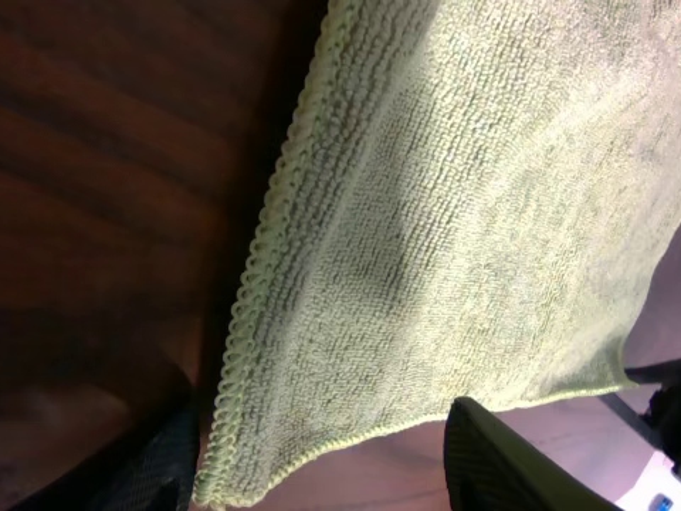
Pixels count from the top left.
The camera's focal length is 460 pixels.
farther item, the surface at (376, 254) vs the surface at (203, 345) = surface at (376, 254)
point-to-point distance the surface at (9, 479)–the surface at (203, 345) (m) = 0.039
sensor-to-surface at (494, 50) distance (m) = 0.110
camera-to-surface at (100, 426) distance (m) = 0.083
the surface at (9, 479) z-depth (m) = 0.075
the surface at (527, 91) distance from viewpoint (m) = 0.122
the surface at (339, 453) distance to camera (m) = 0.142
